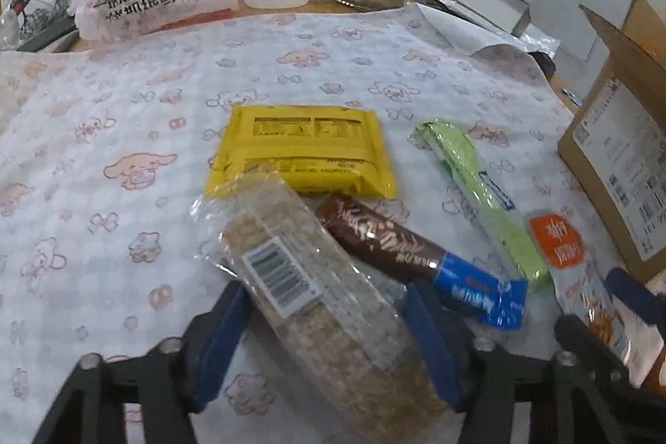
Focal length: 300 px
**Can you estimate how far the green packet at (x=499, y=218) is from the yellow packet at (x=323, y=149)? A rough figure will do.**
Approx. 11 cm.

**Which one's further back, the yellow packet at (x=323, y=149) or the barcode at (x=291, y=289)?**
The yellow packet.

**Could you estimate how far the green packet at (x=499, y=218) is from the camera? A rough figure will do.**
Approx. 15 cm.

**I'm wondering whether the barcode at (x=291, y=289) is less wide than 4 cm.**
Yes.

